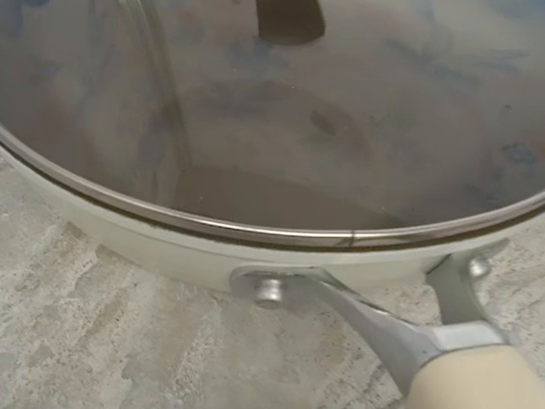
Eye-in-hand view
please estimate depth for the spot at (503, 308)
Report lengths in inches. Its depth is about 10.7in.
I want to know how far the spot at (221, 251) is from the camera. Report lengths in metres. About 0.159m from the camera.
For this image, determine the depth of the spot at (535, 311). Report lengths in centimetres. About 27.3cm.
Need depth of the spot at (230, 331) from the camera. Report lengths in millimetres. Roughly 240mm from the viewpoint.
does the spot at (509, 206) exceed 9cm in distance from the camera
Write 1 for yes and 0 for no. 1
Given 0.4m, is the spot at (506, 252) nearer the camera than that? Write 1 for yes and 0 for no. 1
